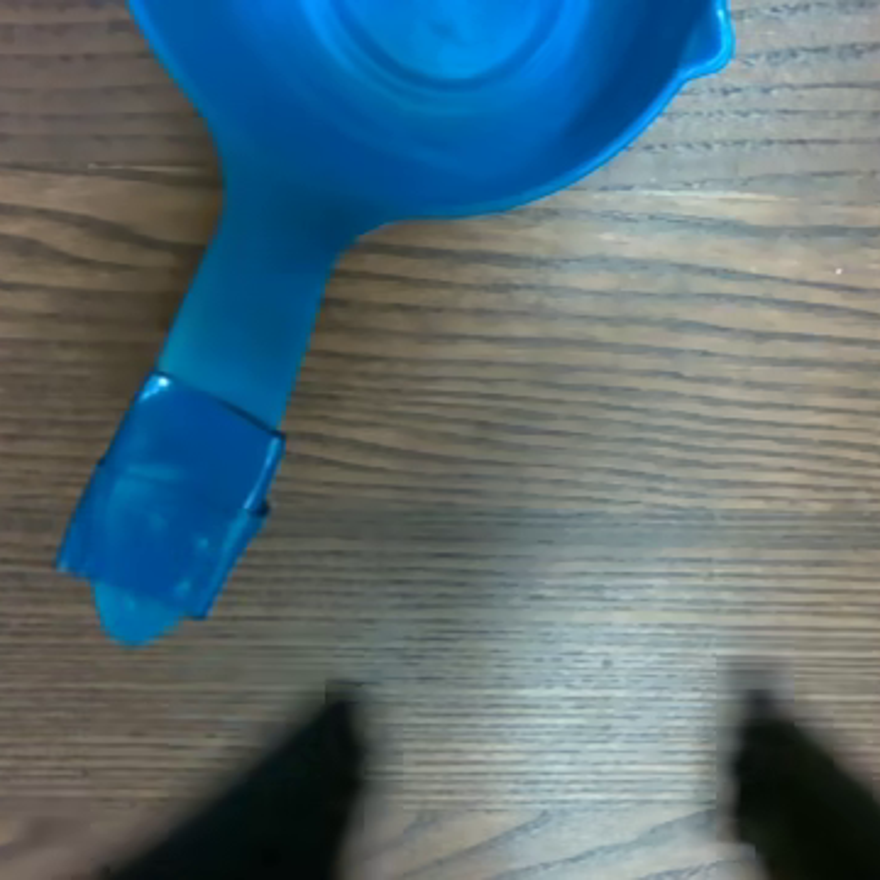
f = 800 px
[request] Approach-axis distance from fingertips to the small blue scoop seen at (389, 99), please. No need to be exact. Don't use digits.
[reply] Nine centimetres.
[request] How much lateral travel brings the tool tip in line with the small blue scoop seen at (389, 99)? No need to be exact. Don't use digits.
[reply] Three centimetres to the left.
